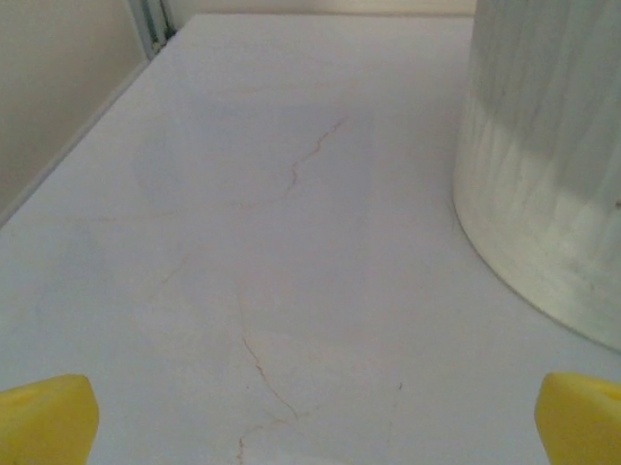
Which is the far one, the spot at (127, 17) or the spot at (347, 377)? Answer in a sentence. The spot at (127, 17) lies farther out.
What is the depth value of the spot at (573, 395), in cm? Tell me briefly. About 8.2 cm from the camera.
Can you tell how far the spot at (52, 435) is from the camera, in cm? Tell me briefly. 8.0 cm, roughly.
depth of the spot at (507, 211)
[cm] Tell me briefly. About 21.6 cm.
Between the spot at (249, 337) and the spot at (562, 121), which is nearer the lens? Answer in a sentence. It's the spot at (562, 121).
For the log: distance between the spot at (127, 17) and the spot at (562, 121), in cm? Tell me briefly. Best guess: 49.5 cm.
